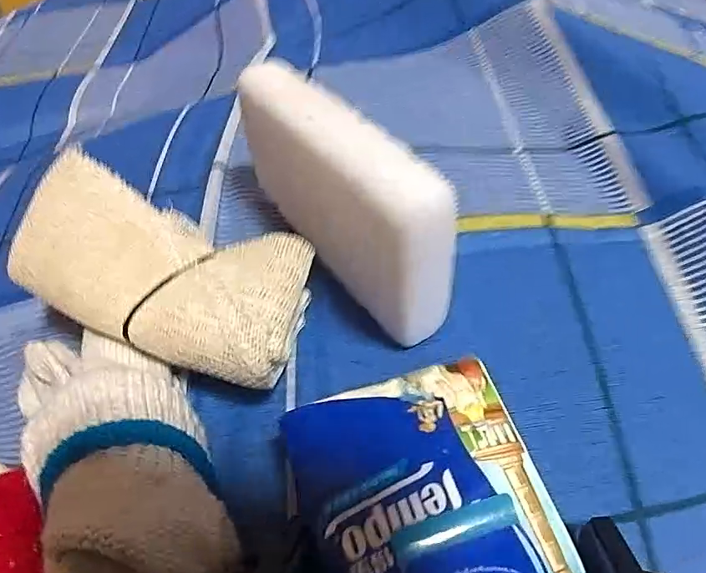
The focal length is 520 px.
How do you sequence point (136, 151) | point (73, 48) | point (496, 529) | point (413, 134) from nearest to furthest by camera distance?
point (496, 529) < point (413, 134) < point (136, 151) < point (73, 48)

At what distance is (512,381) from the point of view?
142mm

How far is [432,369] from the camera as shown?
11.8cm

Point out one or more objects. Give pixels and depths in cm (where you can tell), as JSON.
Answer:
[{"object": "rolled beige cloth", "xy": [161, 272], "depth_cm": 14.8}, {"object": "teal band", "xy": [124, 434]}, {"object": "white sponge block", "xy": [353, 205], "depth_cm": 12.8}, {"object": "blue Tempo tissue pack", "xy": [437, 540], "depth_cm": 9.0}]

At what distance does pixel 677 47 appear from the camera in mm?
258

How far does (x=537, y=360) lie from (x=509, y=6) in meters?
0.222

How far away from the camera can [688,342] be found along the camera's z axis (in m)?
0.141

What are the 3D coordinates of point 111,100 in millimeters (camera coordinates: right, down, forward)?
(-202, -159, 373)

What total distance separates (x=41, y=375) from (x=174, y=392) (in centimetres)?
4.9

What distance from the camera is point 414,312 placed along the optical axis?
139 millimetres

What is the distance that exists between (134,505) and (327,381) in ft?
0.244

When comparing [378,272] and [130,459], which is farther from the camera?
[378,272]

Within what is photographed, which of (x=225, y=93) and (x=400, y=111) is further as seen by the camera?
(x=225, y=93)

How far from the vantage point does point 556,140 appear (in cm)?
21.3

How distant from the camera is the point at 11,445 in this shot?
0.148 m

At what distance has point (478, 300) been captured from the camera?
0.162 meters

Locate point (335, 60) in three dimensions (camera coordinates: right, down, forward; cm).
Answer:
(-1.6, -13.9, 29.4)

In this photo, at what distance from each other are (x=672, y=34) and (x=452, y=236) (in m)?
0.287
